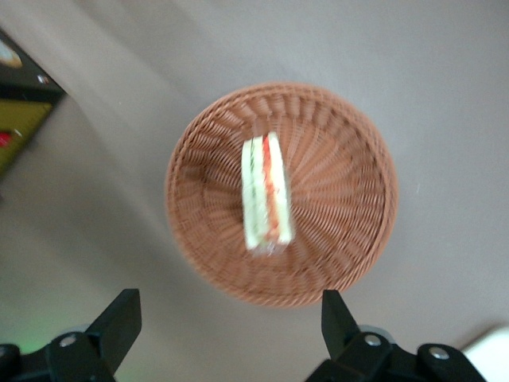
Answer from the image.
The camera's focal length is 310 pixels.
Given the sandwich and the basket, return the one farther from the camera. The basket
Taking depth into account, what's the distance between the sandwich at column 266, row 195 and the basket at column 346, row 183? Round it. About 5 inches
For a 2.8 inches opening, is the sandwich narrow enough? Yes
